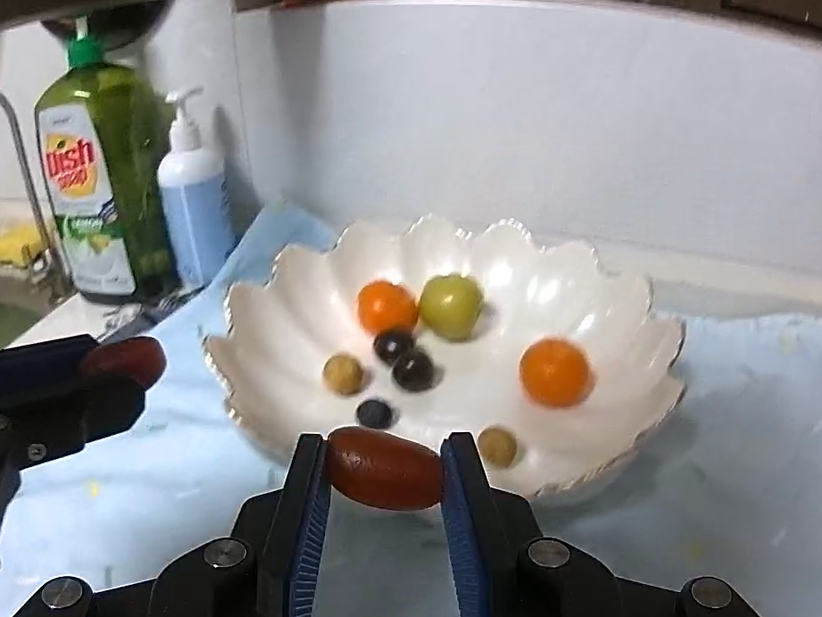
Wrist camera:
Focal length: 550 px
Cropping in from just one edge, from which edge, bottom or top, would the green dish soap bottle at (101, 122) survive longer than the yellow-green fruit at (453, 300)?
bottom
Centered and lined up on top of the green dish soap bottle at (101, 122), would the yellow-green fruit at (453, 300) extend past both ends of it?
no
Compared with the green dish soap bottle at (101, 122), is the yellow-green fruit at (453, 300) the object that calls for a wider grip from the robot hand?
no
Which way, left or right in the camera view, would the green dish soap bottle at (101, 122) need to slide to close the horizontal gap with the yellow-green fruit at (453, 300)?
right
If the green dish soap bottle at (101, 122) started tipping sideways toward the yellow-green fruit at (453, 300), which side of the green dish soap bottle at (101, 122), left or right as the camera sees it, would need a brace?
right
